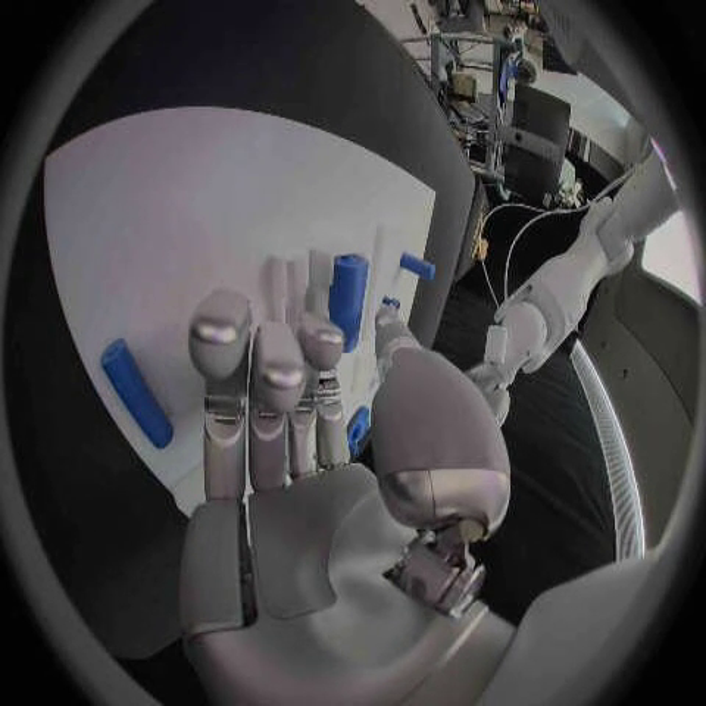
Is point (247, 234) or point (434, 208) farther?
point (434, 208)

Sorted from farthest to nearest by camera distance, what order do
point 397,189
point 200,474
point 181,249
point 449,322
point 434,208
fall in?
point 449,322 > point 434,208 > point 397,189 > point 200,474 > point 181,249

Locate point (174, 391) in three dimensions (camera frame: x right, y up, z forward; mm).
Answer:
(-102, -19, 88)

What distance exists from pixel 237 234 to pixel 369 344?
199mm

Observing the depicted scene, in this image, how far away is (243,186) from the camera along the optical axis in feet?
0.27

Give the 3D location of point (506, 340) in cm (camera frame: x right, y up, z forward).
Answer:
(27.3, 1.5, 28.0)

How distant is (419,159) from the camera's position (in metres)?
0.20

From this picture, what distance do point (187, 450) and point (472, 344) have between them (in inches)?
70.67

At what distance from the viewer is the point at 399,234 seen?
220 millimetres

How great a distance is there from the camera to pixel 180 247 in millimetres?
69

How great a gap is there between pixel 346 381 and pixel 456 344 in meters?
1.50

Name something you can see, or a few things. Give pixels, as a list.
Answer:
- blue bar (136, 391)
- board (175, 219)

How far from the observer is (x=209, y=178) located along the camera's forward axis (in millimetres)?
67

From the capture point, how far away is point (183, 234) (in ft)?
0.22

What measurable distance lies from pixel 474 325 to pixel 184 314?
205.3 centimetres

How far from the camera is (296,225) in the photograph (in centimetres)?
11.7

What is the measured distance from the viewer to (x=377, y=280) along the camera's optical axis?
0.21m

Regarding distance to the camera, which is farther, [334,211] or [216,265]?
[334,211]
